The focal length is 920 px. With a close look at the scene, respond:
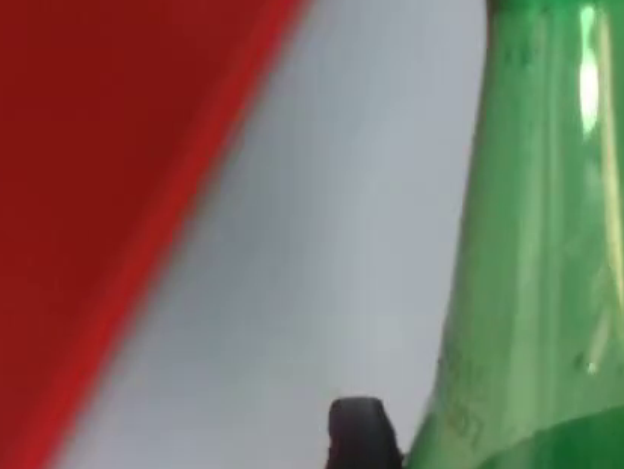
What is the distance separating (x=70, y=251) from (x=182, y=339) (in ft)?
0.141

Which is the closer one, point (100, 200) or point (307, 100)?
point (100, 200)

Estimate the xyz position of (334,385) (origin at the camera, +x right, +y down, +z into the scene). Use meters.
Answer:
(0.007, 0.047, 0.292)

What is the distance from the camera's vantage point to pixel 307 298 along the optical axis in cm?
29.4

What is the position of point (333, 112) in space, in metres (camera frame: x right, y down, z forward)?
(0.007, -0.040, 0.306)

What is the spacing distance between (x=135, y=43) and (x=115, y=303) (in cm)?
8.1

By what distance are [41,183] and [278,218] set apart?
0.245ft

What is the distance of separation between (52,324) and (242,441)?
0.067m

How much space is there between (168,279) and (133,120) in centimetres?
5.0

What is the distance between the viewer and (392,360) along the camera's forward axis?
29.9cm

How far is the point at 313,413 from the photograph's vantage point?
0.289m

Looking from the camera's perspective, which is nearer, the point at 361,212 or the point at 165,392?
the point at 165,392

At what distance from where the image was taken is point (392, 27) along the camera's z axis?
0.317 metres

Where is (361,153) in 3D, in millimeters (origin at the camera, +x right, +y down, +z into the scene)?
(16, -27, 307)

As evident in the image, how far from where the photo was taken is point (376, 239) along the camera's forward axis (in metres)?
0.304

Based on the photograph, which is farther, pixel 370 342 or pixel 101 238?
pixel 370 342

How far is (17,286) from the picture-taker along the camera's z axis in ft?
0.865

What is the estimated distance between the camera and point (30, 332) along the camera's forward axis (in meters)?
0.262

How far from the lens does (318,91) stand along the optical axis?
305 mm

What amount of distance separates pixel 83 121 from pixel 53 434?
0.092 m

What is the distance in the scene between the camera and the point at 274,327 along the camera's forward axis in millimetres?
289
